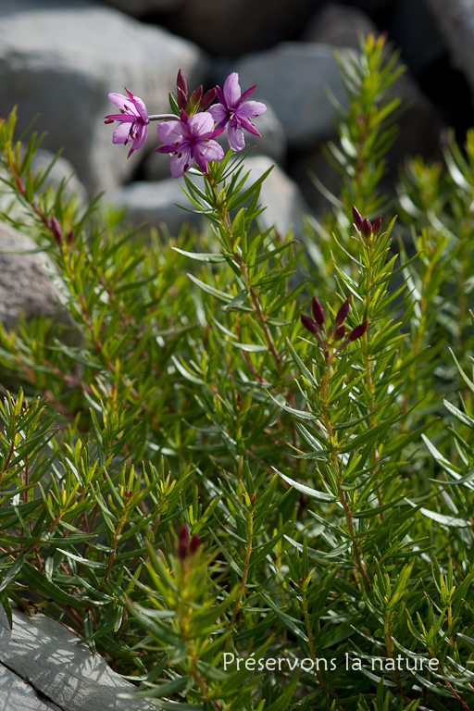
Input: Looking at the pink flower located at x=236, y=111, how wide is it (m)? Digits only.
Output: 0.030
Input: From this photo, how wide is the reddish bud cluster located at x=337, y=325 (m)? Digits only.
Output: 0.024
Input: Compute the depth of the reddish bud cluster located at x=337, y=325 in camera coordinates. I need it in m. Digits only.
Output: 0.337
